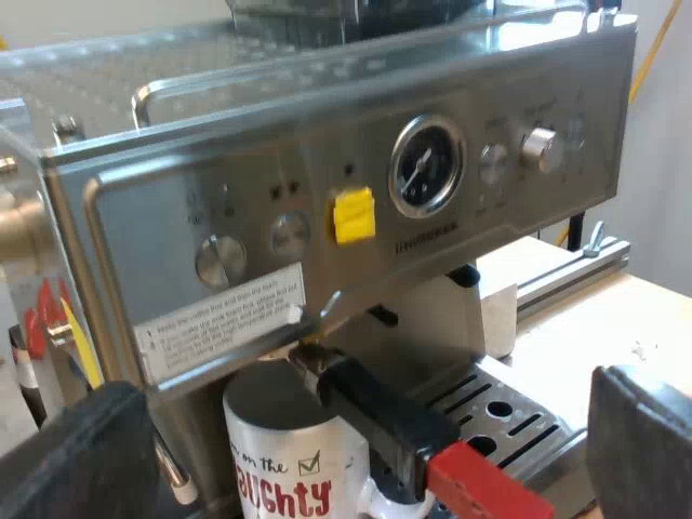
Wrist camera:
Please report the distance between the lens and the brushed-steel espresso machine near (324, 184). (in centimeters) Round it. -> Estimated at 26 centimeters.
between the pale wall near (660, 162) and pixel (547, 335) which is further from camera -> The pale wall near (660, 162) is deeper.
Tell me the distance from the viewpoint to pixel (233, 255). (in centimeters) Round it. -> It's 24 centimeters away.
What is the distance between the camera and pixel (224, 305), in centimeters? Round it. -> It's about 25 centimeters away.
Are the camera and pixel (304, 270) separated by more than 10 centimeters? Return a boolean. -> true
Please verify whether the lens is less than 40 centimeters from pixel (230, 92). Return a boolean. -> true
